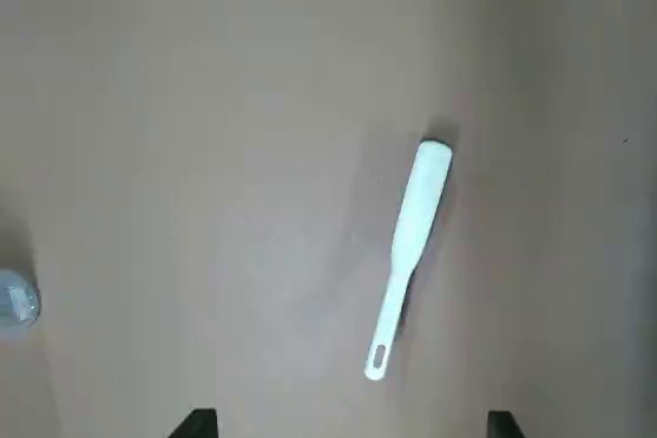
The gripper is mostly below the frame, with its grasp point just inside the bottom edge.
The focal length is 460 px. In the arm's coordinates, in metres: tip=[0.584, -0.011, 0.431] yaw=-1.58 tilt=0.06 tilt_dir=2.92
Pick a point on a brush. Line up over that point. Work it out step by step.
Brush: at (401, 256)
Going straight down, the gripper lands at: (383, 247)
Gap right in the picture ≈ 0.022 m
Gap up in the picture ≈ -0.004 m
Picture right, in the arm's axes = (cos(yaw), sin(yaw)) = (cos(-1.58), sin(-1.58)) = (-0.009, -1.000)
Picture up, in the arm's axes = (-sin(yaw), cos(yaw)) = (1.000, -0.009)
Move = gap right × picture right + gap up × picture up = 0.022 × (-0.009, -1.000) + (-0.004) × (1.000, -0.009) = (-0.004, -0.022) m
New position = tip + move = (0.584, -0.011) + (-0.004, -0.022) = (0.580, -0.033) m
Distance to move = √((-0.004)² + (-0.022)²) = 0.022 m
Lined up already (within 0.02 m)? 0.022 ≥ 0.02, so no
